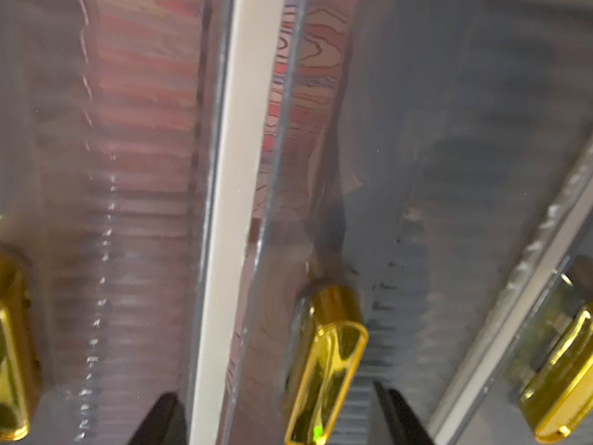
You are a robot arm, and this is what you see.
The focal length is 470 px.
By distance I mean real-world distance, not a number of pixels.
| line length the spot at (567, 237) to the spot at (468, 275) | 2.4 cm. |
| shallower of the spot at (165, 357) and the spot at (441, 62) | The spot at (441, 62). |
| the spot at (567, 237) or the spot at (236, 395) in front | The spot at (567, 237). |
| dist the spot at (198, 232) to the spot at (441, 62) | 5.8 cm. |
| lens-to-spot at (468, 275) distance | 11.6 cm. |
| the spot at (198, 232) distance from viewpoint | 10.0 cm. |
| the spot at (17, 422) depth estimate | 11.8 cm. |
